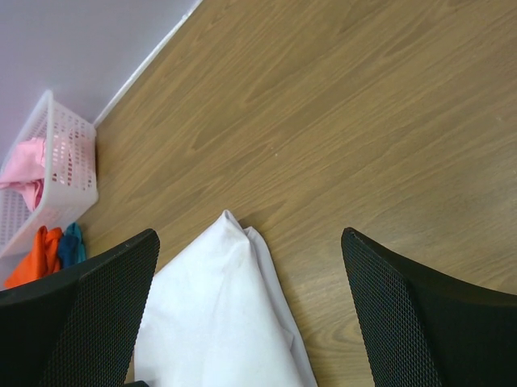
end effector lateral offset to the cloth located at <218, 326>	left: 36 millimetres
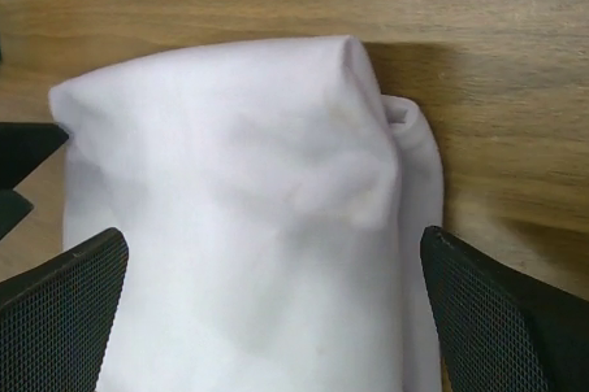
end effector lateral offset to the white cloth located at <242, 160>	left: 12 millimetres
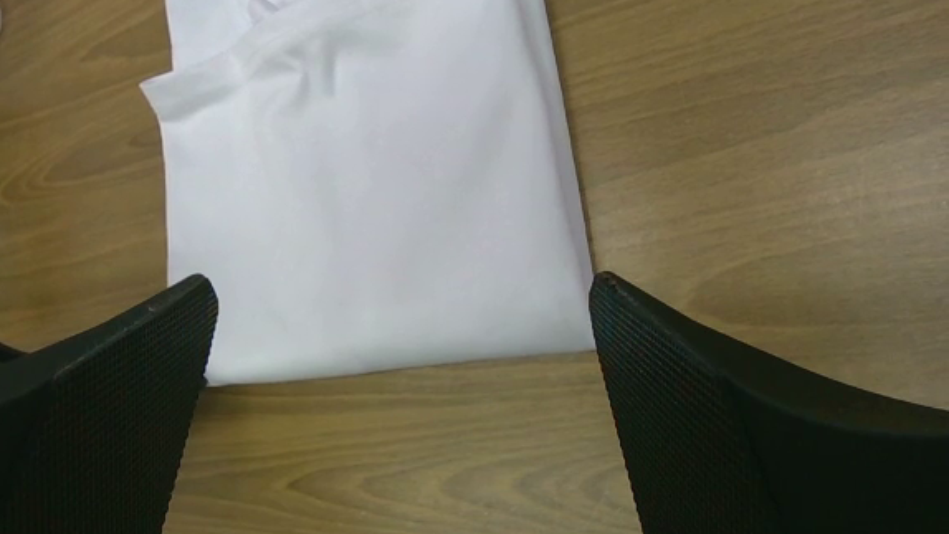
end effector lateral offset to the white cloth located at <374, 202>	left: 16 millimetres
